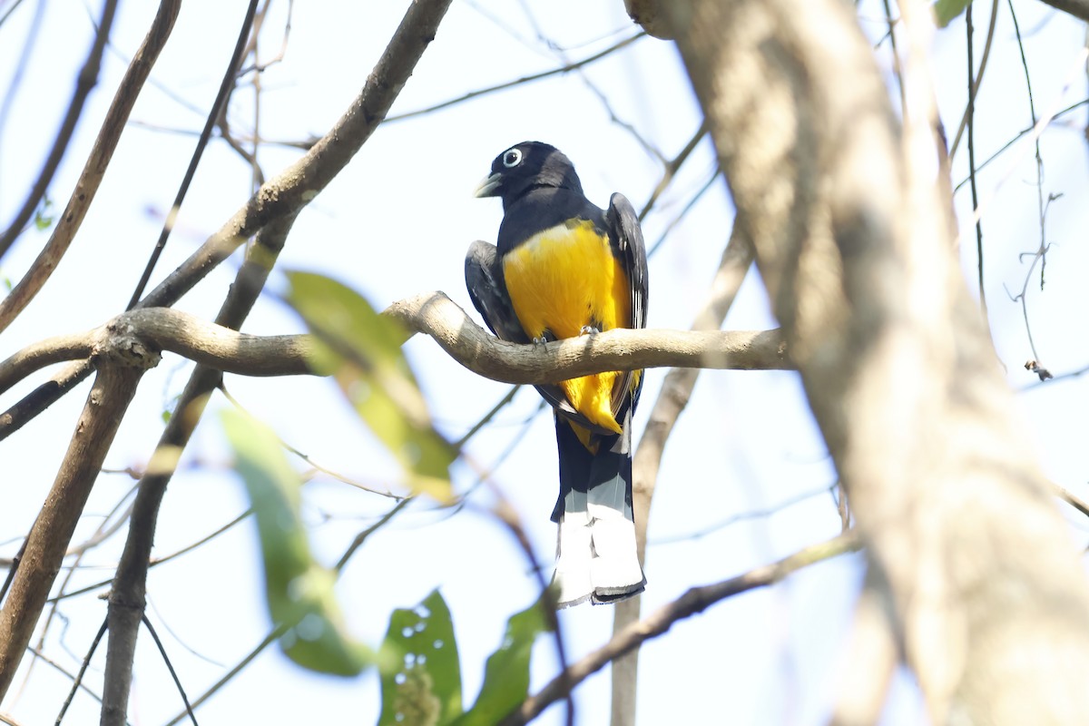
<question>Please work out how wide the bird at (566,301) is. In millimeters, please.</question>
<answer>81 millimeters</answer>
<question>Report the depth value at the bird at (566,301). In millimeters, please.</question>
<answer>881 millimeters</answer>
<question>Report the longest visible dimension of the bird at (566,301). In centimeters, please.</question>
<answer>26.0 centimeters</answer>
